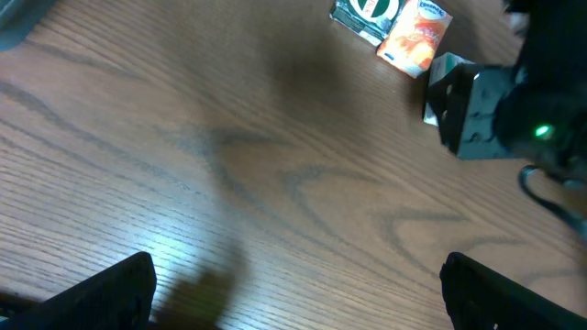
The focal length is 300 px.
the green packet @ <368, 16> alignment move from the gripper axis = 2.8 inches to the right; 3.0 inches up
depth reading for the green packet @ <368, 16> = 11.5 inches
gripper move to the snack packet @ <408, 47> (L/R, U/D, F/B) = 4.5 inches to the right; 1.9 inches up; 9.8 inches forward
